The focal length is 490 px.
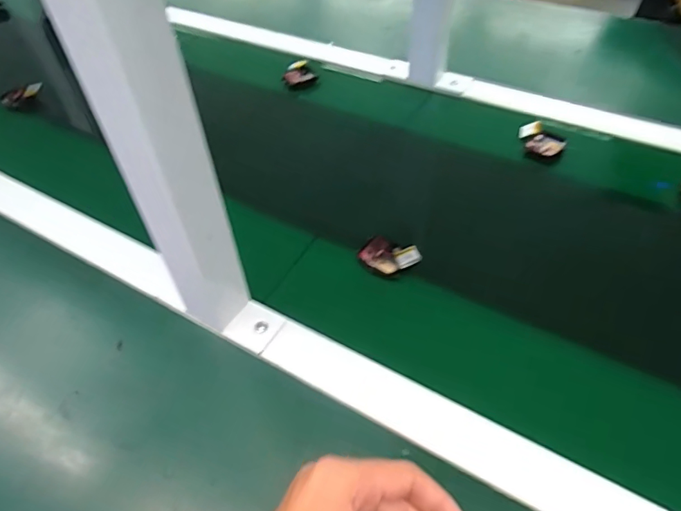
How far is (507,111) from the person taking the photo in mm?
632

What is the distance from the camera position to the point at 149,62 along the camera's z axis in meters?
0.246

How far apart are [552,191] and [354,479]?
479 mm

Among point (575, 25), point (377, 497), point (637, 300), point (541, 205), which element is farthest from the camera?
point (575, 25)

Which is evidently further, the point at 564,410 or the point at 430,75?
the point at 430,75

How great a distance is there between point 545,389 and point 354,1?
2.342 ft

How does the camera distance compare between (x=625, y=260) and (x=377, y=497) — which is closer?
(x=377, y=497)

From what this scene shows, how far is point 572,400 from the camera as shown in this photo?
562 millimetres

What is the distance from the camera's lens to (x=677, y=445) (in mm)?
496

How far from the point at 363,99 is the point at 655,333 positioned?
452 mm

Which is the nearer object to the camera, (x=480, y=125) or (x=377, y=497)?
(x=377, y=497)

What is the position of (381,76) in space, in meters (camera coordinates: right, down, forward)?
(0.057, -0.250, 0.677)

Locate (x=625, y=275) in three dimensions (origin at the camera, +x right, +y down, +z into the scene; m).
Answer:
(0.325, 0.023, 0.564)

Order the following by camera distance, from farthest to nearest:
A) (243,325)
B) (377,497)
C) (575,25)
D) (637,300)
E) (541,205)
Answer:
(575,25), (541,205), (637,300), (243,325), (377,497)

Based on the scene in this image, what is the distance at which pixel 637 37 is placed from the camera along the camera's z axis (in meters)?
0.798

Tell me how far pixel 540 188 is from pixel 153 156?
495 millimetres

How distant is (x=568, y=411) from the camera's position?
22.13 inches

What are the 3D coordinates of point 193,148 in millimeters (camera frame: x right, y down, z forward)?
(-90, -66, 298)

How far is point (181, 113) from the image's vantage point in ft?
0.918

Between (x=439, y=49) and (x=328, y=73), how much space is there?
0.154 m

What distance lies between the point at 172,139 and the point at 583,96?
665 millimetres

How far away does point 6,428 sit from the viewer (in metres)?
0.371

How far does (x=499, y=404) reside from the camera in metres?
0.589
